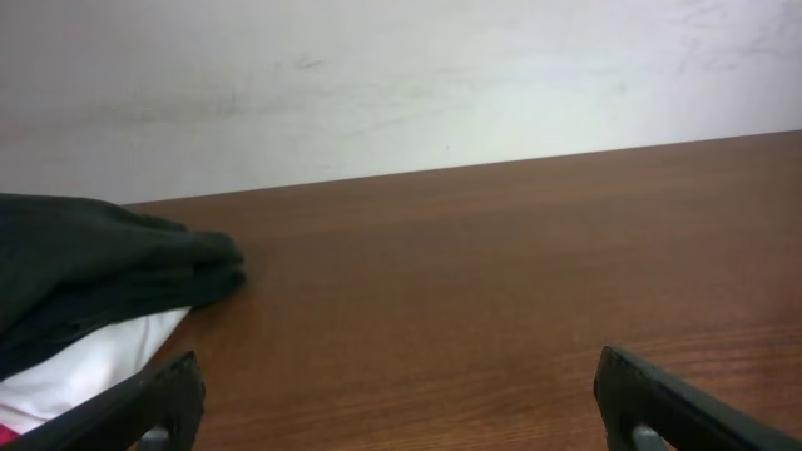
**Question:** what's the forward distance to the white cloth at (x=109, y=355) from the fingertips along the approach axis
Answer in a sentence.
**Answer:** The white cloth at (x=109, y=355) is 144 mm ahead.

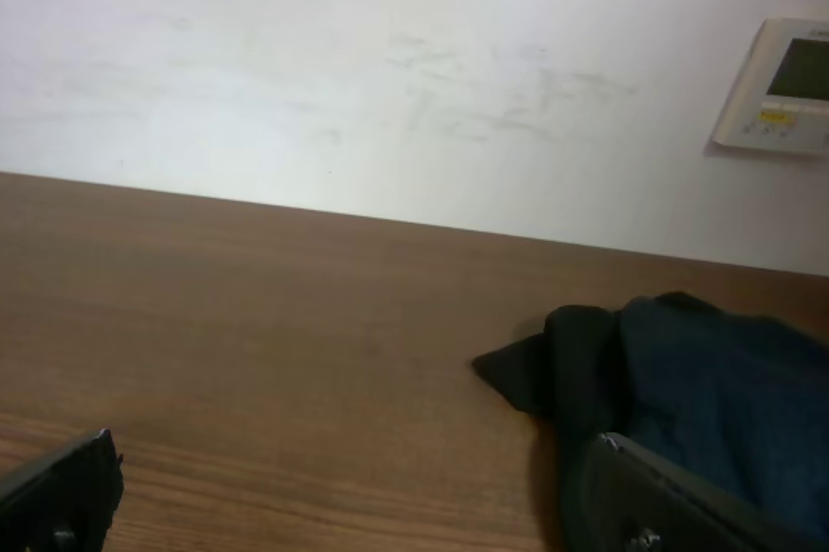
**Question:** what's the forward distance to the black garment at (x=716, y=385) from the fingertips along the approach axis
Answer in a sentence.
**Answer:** The black garment at (x=716, y=385) is 176 mm ahead.

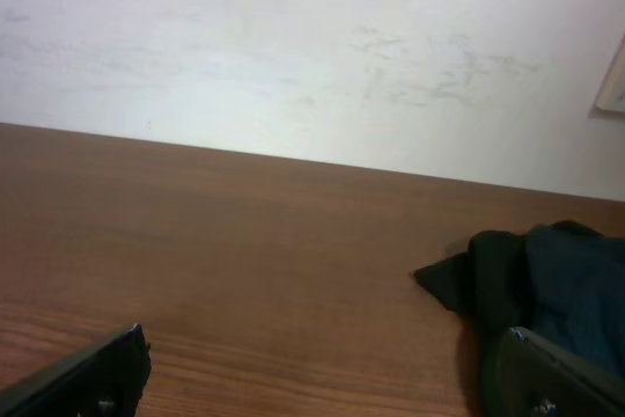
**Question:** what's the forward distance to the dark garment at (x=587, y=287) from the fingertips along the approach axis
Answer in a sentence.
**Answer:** The dark garment at (x=587, y=287) is 179 mm ahead.

